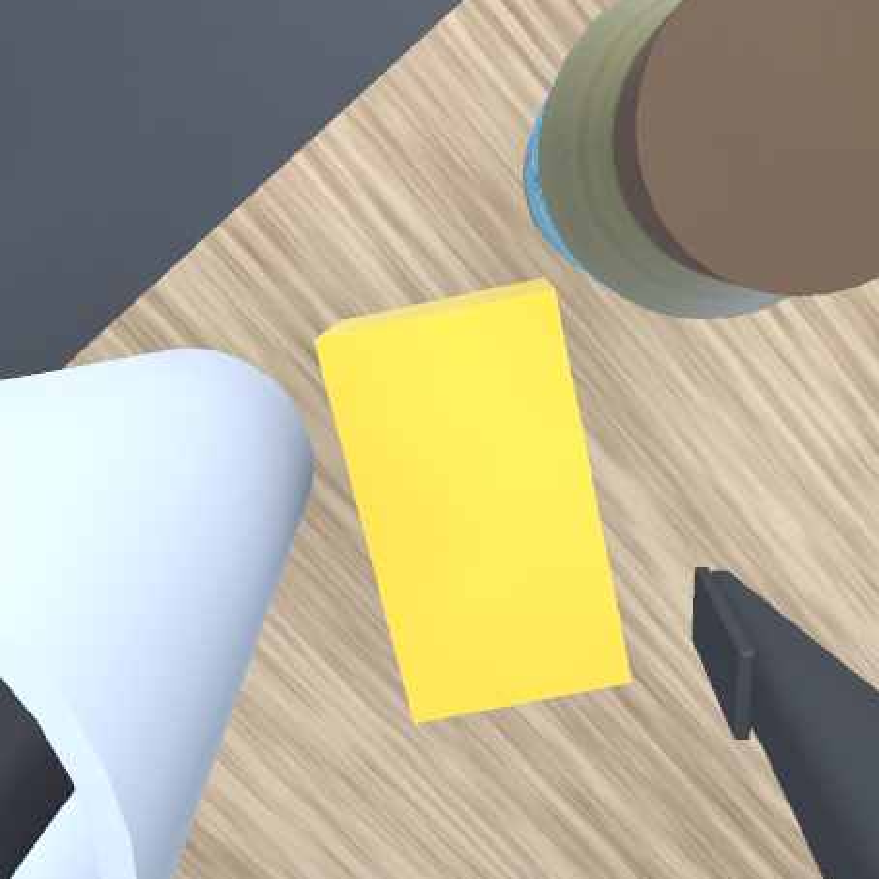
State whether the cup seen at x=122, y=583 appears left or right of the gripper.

left

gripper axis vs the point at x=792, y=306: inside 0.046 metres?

no

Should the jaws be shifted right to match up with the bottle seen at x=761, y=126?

yes

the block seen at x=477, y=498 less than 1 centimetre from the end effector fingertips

no

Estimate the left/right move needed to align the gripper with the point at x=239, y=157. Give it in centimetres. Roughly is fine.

left: 5 centimetres

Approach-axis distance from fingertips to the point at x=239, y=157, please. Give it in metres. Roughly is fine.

0.05 metres

